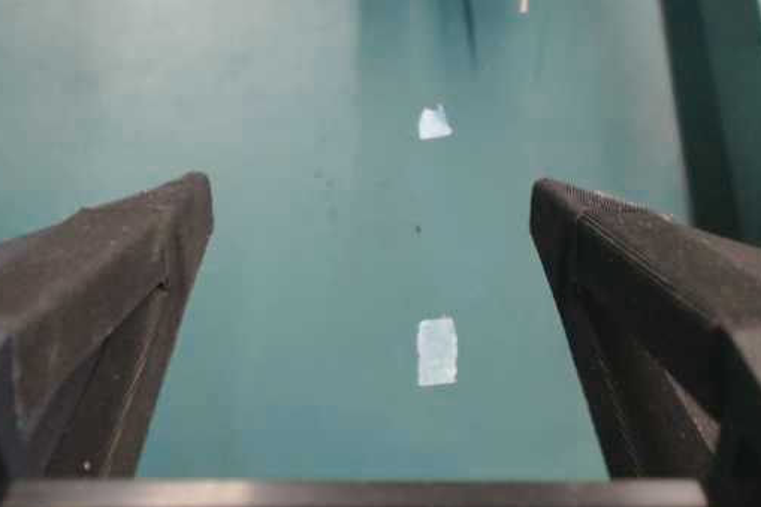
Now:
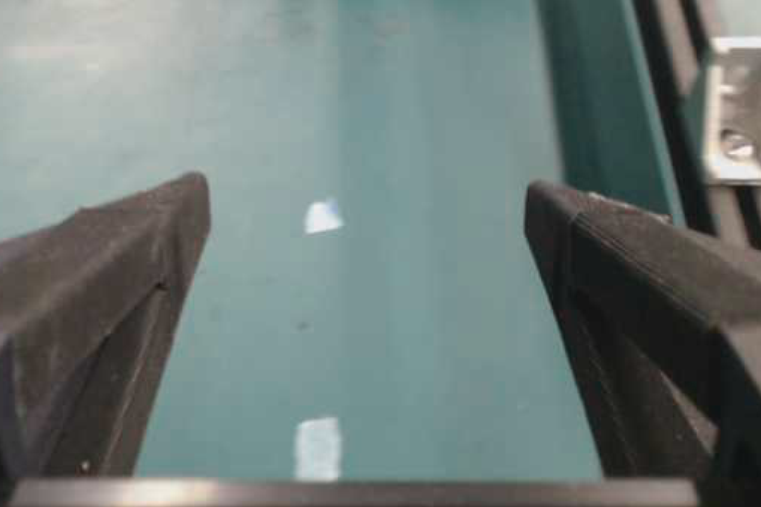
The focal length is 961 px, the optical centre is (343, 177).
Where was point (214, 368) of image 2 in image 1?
[331, 272]
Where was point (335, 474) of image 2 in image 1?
[450, 375]
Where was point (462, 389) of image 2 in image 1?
hidden
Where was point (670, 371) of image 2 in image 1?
on the gripper
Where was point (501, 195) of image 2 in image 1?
[608, 106]
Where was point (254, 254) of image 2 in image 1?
[366, 162]
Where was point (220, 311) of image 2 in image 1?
[334, 217]
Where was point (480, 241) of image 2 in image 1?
[588, 152]
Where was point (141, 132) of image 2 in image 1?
[249, 38]
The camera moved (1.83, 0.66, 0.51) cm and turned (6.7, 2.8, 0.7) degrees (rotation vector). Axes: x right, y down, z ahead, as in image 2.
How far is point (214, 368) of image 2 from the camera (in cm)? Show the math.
In image 1: (331, 272)
Lens distortion: small
Corrected for the turn = (331, 272) rotated by (-6.7, -2.8, -0.7) degrees = (285, 388)
Shift in x = 285 - 214 = 71 px
Pixels from centre = 285 - 343 = -58 px
Depth = (focal length * move right - pixels from centre * move ahead) / shift = (961 * 1.83 - (-58) * 0.51) / 71 = (1758.63 - (-29.58)) / 71 = 1788.21 / 71 = 25.2 cm
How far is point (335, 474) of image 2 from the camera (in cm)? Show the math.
In image 1: (450, 375)
Lens distortion: small
Corrected for the turn = (450, 375) rotated by (-6.7, -2.8, -0.7) degrees = (408, 493)
Shift in x = 408 - 335 = 73 px
Pixels from centre = 408 - 343 = 65 px
Depth = (focal length * move right - pixels from centre * move ahead) / shift = (961 * 1.83 - 65 * 0.51) / 73 = (1758.63 - 33.15) / 73 = 1725.48 / 73 = 23.6 cm
